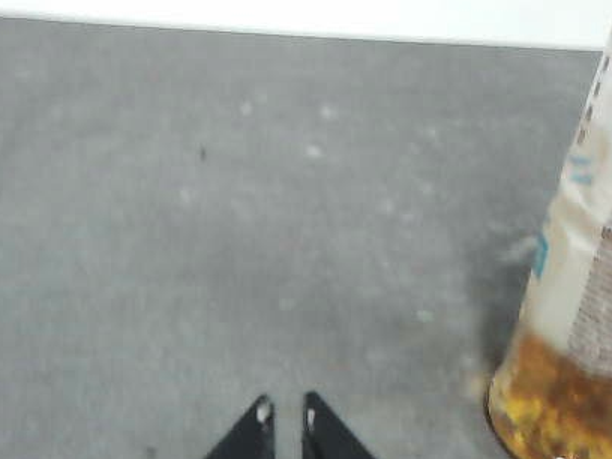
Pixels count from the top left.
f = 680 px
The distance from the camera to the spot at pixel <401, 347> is 313mm.
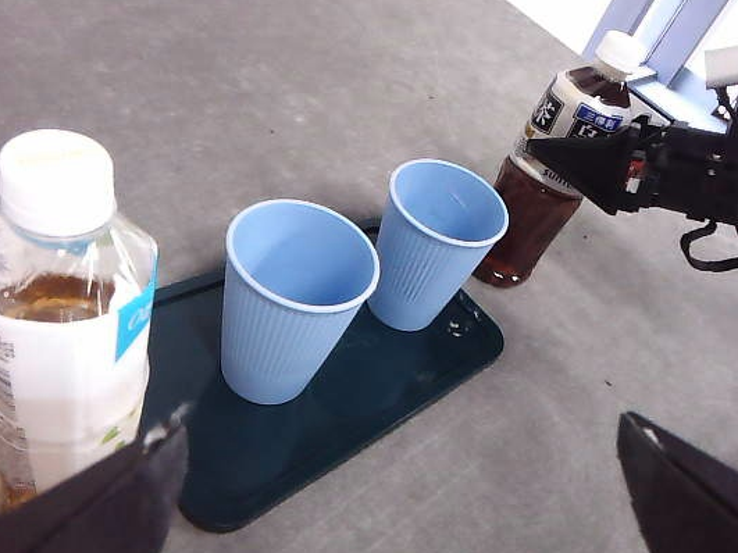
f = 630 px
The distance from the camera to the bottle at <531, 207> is 489mm.
